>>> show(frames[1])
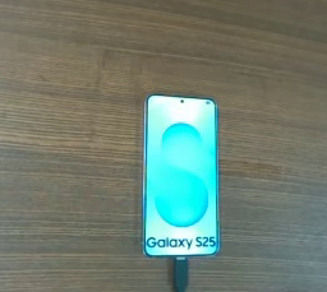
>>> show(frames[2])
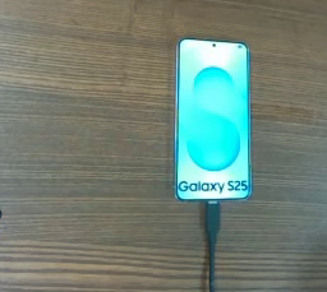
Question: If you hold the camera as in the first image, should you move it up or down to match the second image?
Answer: down

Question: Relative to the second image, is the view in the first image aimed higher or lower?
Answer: higher

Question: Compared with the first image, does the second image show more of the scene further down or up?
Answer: down

